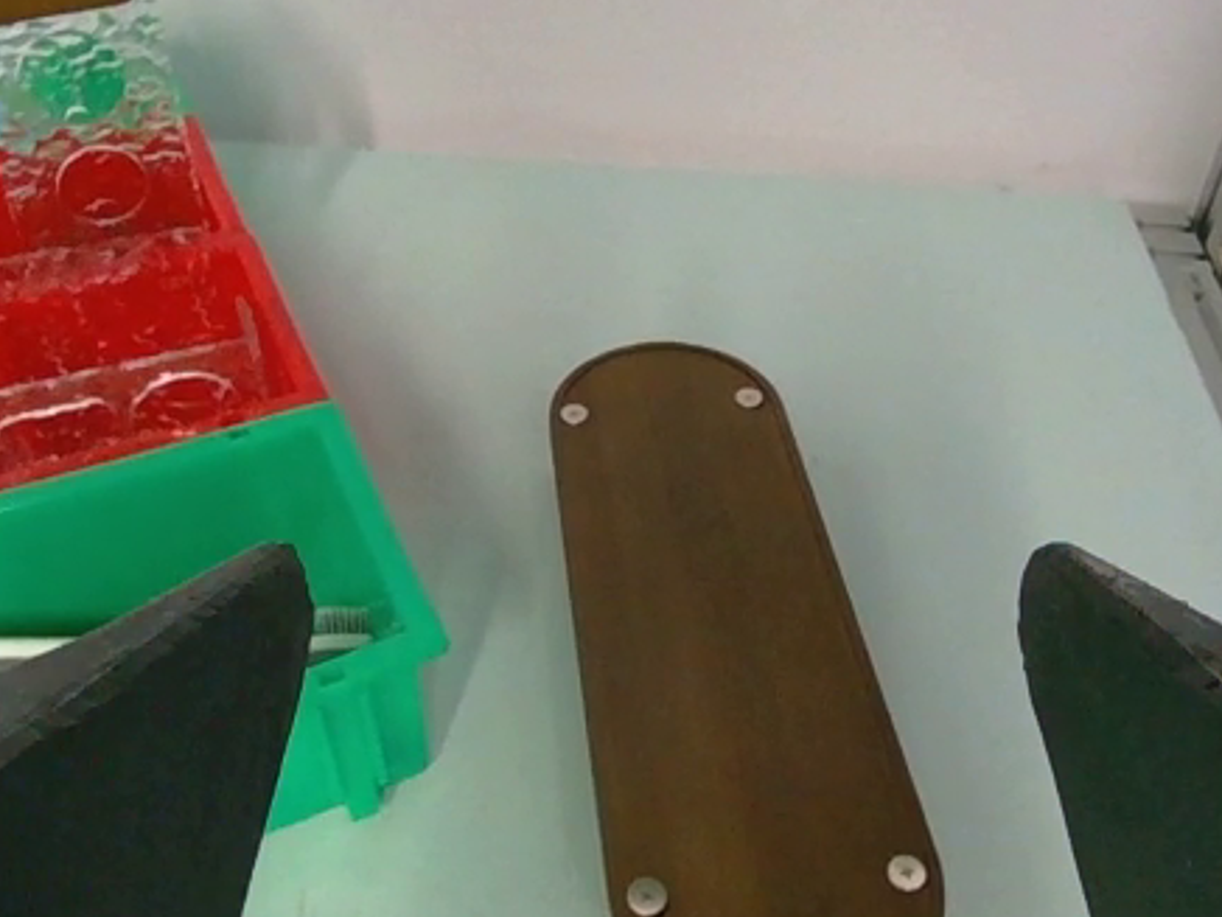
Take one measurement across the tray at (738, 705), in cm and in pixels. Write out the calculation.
Real size ≈ 10.3 cm
Edges: (591, 744), (867, 652)
Size in the image = sqrt((867 - 591)^2 + (744 - 652)^2) = 291 px
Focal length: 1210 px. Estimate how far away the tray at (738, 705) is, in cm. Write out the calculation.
Depth = focal length * real size / size in the image = 1210 * 10.3 / 291 = 42.8 cm
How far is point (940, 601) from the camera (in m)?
0.477
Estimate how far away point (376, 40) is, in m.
0.704
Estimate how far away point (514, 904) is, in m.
0.379
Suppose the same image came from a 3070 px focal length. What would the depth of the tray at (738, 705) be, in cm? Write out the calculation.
Depth = focal length * real size / size in the image = 3070 * 10.3 / 291 = 108.7 cm
